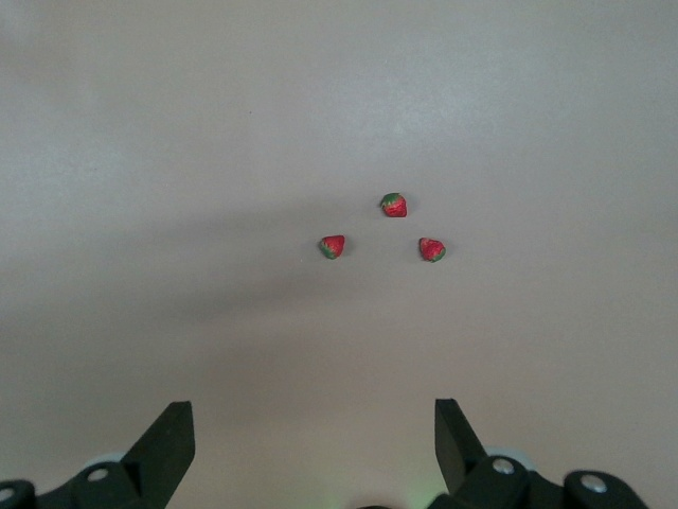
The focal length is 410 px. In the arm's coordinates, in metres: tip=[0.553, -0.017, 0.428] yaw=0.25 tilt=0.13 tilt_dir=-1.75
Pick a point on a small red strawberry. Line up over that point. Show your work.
Small red strawberry: pixel (394, 204)
Going straight down, the gripper lands at: (347, 226)
Offset right in the image ≈ 0.066 m
Offset up in the image ≈ 0.035 m
Image right, in the arm's axes = (cos(yaw), sin(yaw)) = (cos(0.25), sin(0.25)) = (0.969, 0.247)
Image up, in the arm's axes = (-sin(yaw), cos(yaw)) = (-0.247, 0.969)
Move = offset right × image right + offset up × image up = 0.066 × (0.969, 0.247) + 0.035 × (-0.247, 0.969) = (0.055, 0.050) m
Goal = tip + move = (0.553, -0.017) + (0.055, 0.050) = (0.608, 0.033) m
Length of the move = √(0.055² + 0.050²) = 0.074 m
Lined up before the move (within 0.02 m)? 0.074 ≥ 0.02, so no
